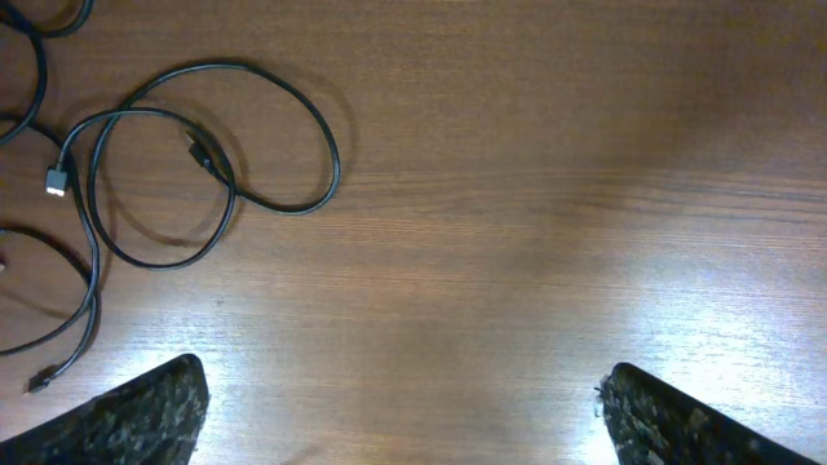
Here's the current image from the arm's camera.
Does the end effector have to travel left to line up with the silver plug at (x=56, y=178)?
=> yes
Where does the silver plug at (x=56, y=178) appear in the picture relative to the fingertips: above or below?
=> above
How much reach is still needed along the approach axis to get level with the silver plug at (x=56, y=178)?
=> 0.272 m
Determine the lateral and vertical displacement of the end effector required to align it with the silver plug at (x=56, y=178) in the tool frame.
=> 0.310 m to the left, 0.044 m down
